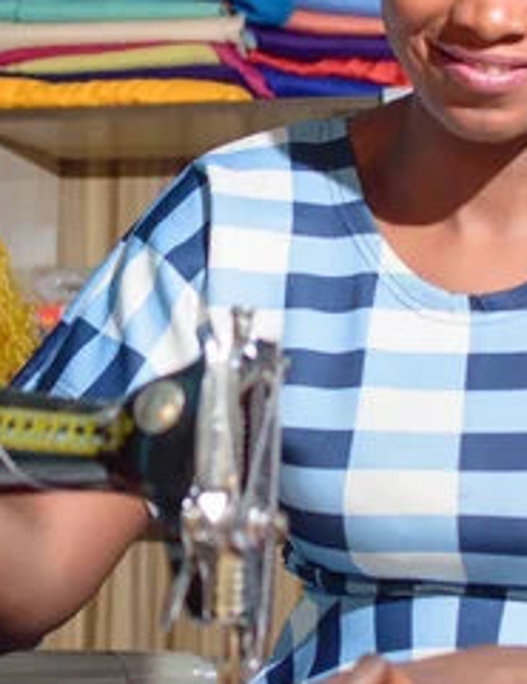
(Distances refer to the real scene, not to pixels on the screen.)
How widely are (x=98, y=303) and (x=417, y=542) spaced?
0.30 meters

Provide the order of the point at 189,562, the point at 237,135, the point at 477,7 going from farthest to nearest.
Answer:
1. the point at 237,135
2. the point at 477,7
3. the point at 189,562

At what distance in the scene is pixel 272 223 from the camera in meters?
1.79

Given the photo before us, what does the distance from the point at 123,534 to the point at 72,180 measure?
7.70 feet

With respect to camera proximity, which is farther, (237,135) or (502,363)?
(237,135)

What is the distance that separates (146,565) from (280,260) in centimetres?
198

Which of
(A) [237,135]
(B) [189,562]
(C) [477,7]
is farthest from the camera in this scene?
(A) [237,135]

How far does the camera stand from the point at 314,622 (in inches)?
68.8

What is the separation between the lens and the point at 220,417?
4.15 ft

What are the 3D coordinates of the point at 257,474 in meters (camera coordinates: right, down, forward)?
(0.00, 0.07, 1.28)

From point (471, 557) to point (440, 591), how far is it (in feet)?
0.13

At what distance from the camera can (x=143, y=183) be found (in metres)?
3.98

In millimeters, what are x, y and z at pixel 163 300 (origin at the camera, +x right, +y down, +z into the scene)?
(-68, -28, 1780)

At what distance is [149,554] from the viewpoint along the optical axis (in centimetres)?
373

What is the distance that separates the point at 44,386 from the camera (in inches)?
70.5

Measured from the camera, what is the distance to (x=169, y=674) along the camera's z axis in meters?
2.59

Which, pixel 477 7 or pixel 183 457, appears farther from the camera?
pixel 477 7

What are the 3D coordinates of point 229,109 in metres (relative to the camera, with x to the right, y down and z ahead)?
(-0.05, -0.32, 3.60)

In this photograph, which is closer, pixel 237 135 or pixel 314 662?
pixel 314 662

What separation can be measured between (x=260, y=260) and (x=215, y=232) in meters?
0.04

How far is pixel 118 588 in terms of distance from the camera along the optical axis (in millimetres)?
3749

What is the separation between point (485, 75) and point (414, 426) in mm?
229

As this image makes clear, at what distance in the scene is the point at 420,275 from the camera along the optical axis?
5.70 ft
